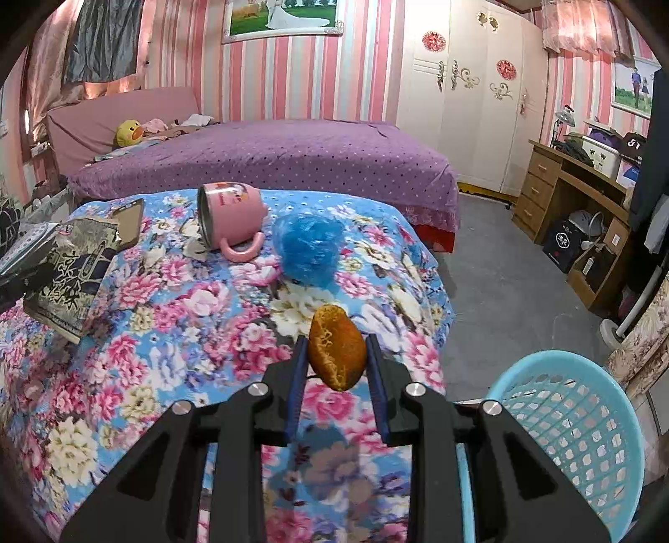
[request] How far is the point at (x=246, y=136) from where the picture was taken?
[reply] ~1145 mm
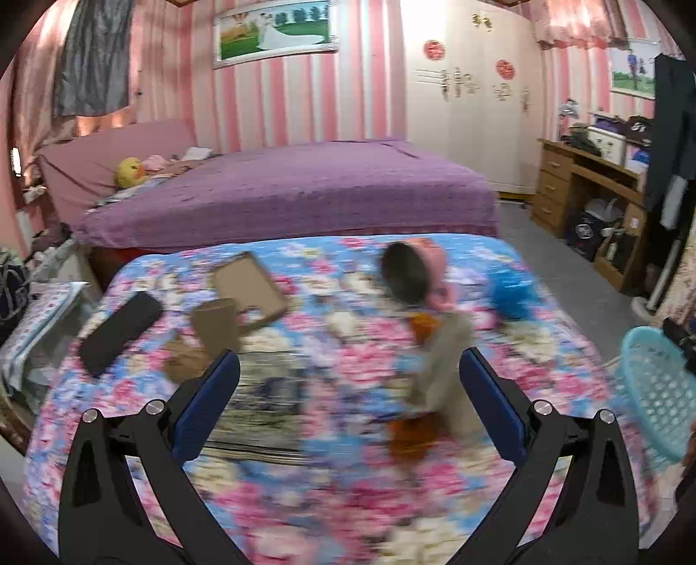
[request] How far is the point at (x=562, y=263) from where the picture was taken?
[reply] ~1315 mm
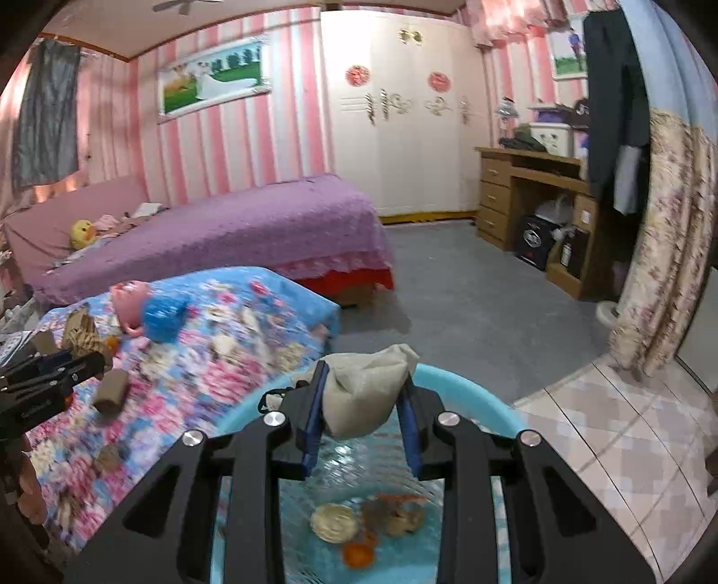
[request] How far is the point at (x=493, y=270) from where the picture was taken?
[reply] ~1517 mm
